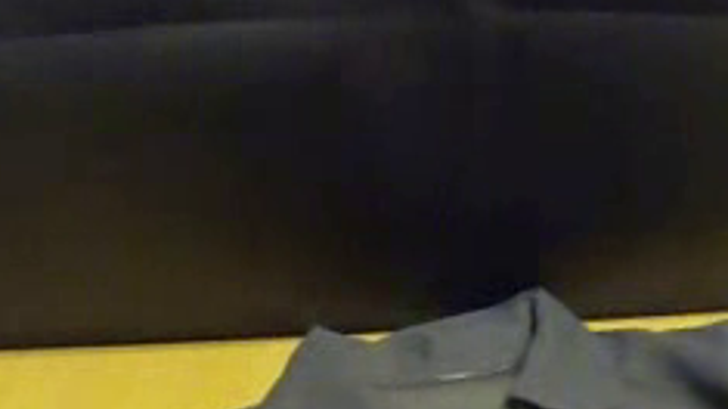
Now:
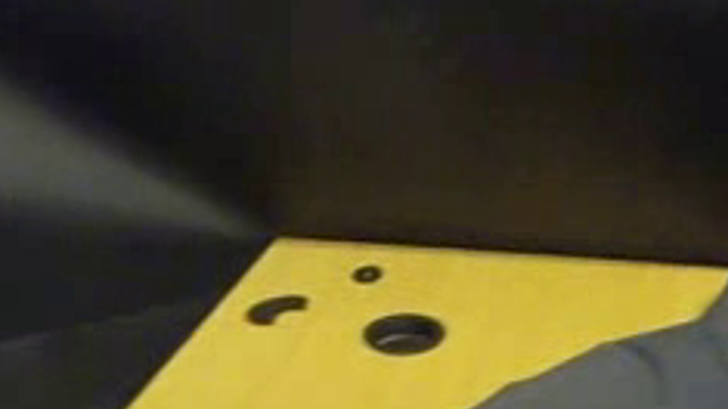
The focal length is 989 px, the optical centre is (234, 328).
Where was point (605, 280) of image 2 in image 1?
[177, 367]
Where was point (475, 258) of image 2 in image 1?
[56, 358]
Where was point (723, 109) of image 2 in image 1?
[245, 179]
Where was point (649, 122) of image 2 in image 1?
[170, 202]
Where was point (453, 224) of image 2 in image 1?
[36, 324]
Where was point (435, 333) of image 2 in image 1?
out of view
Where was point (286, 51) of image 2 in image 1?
out of view
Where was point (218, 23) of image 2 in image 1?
out of view
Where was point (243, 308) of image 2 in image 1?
out of view
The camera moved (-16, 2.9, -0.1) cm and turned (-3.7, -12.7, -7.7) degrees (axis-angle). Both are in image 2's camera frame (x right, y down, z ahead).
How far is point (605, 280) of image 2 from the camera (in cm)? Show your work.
Same point in image 1: (177, 367)
Lens distortion: too large to triangulate
Depth by eye ≈ 68.2 cm
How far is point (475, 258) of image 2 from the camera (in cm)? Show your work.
Same point in image 1: (56, 358)
Lens distortion: too large to triangulate
Depth by eye ≈ 74.3 cm
